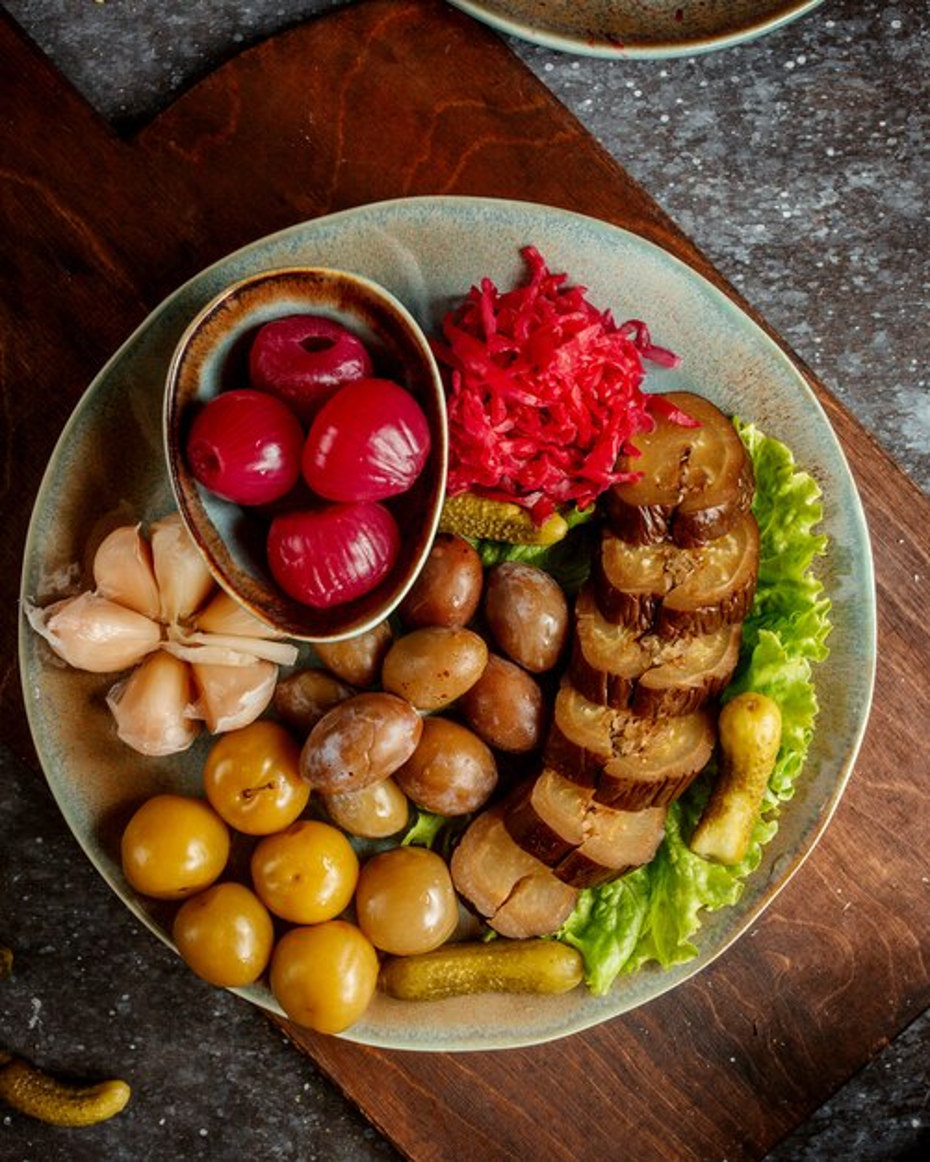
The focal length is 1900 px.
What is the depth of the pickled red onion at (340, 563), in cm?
57.2
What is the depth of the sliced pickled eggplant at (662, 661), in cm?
60.7
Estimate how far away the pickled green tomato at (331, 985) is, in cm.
61.2
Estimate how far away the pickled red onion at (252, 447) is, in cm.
56.5
